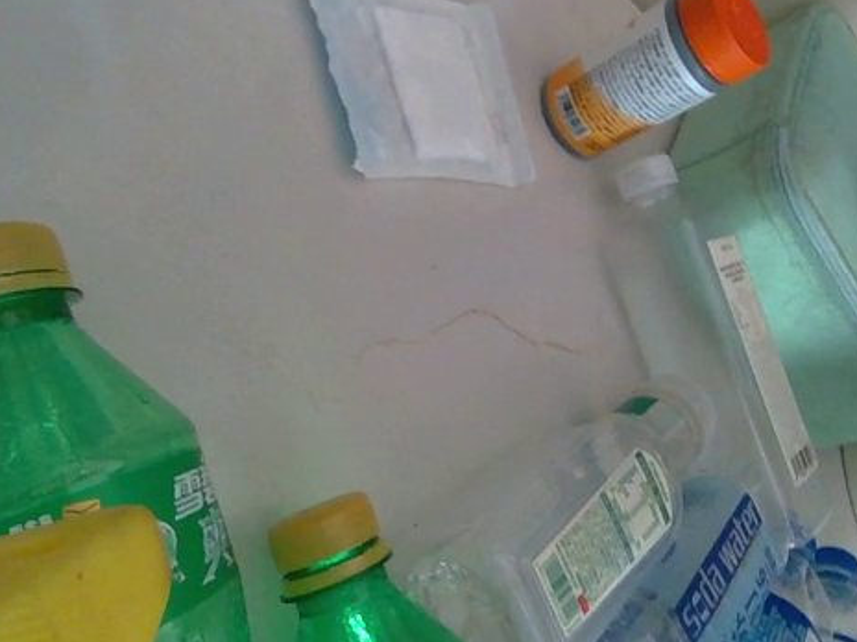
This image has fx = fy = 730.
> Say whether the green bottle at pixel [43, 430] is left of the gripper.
Yes.
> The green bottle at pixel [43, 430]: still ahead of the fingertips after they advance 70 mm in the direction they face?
No.
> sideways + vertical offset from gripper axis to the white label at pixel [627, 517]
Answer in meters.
right by 0.036 / down by 0.113
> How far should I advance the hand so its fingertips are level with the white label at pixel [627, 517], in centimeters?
12.0
